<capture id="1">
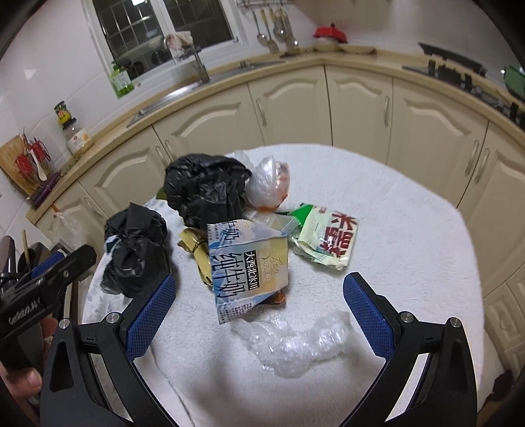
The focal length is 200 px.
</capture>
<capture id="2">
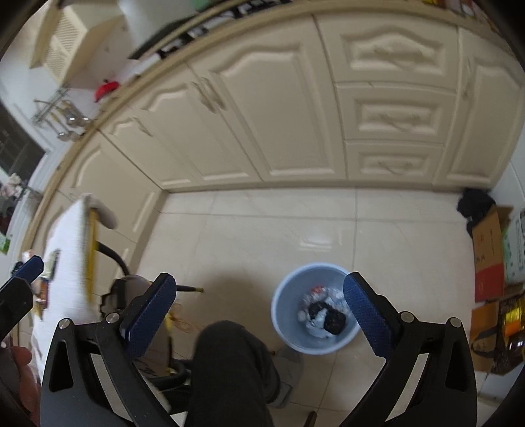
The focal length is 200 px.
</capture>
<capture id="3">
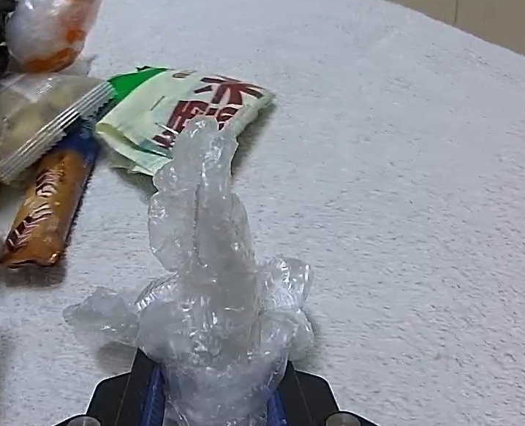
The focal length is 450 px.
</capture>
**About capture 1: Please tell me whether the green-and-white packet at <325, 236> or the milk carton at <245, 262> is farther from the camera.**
The green-and-white packet.

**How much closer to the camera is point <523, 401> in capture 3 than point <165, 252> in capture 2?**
102 cm.

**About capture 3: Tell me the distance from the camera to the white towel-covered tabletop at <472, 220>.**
Roughly 15 cm.

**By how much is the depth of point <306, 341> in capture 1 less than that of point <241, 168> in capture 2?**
80 cm.

